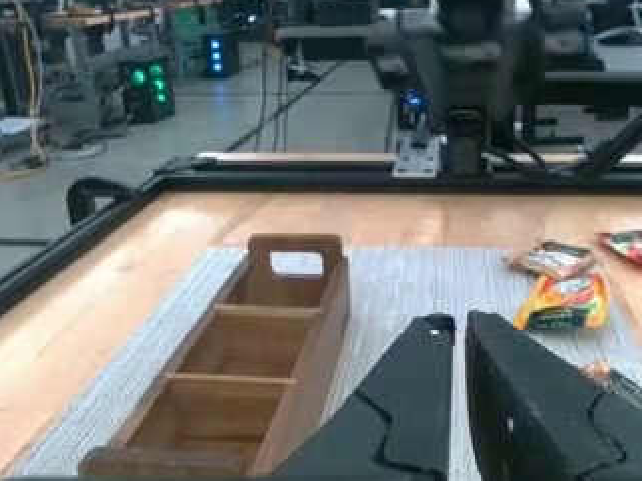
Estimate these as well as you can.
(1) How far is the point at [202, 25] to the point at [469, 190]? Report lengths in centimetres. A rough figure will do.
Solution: ~462cm
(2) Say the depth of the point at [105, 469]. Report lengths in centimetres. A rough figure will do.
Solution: ~30cm
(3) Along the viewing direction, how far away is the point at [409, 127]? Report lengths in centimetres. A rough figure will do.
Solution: ~90cm
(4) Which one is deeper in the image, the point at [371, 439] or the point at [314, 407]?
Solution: the point at [314, 407]
